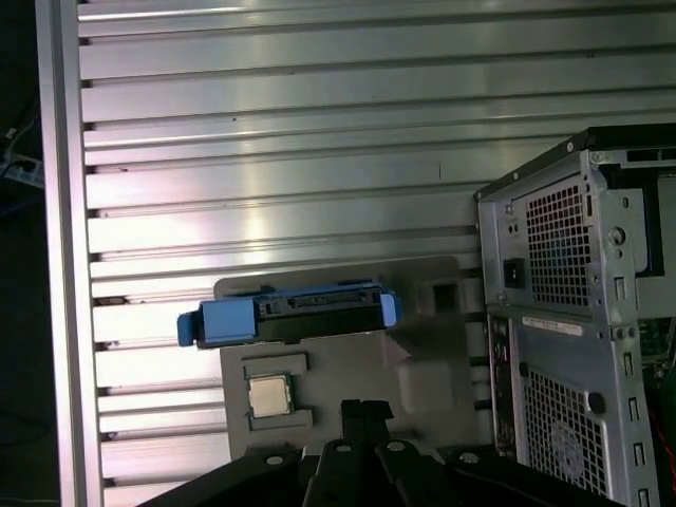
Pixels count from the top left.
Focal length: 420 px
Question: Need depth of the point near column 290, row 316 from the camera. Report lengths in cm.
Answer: ~22.2 centimetres

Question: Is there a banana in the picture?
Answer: No, there isn't.

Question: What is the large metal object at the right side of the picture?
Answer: A computer case.

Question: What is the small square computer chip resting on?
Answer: The chip is resting on a grey tray.

